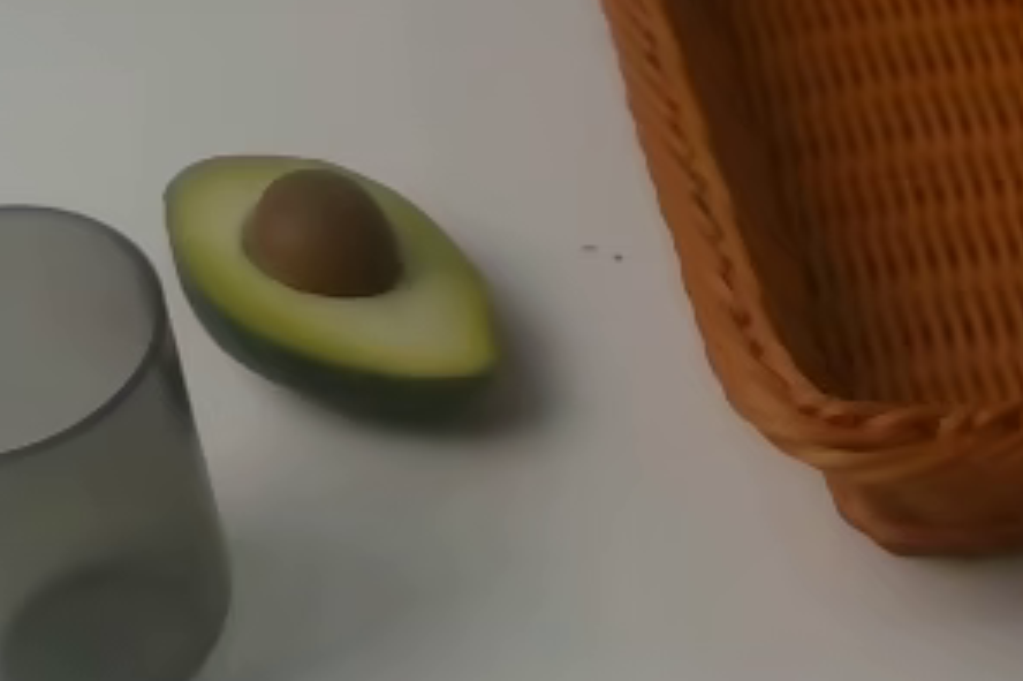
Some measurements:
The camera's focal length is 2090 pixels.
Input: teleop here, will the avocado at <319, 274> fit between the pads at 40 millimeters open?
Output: no
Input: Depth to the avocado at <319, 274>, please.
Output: Looks like 496 millimeters.
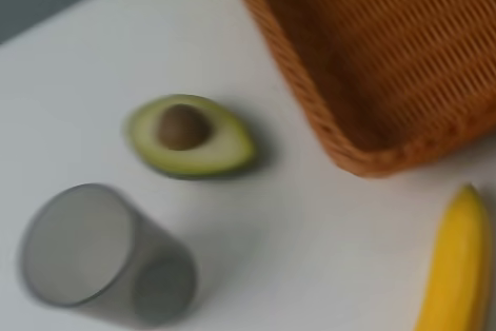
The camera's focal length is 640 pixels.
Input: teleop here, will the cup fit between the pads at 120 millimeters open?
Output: yes
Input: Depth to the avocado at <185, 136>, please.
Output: Looks like 455 millimeters.
